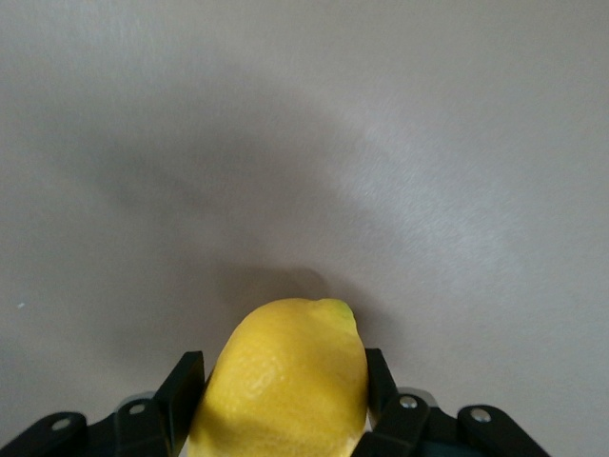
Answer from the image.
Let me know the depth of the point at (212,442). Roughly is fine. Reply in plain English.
11 cm from the camera.

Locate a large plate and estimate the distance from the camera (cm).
I can't answer that: there isn't a large plate in the photo.

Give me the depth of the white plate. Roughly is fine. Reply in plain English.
I can't answer that: there isn't a white plate in the photo.

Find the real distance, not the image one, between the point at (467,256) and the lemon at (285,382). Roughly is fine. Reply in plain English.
10 cm or so.

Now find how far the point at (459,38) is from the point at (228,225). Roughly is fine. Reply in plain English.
I get 13 cm.

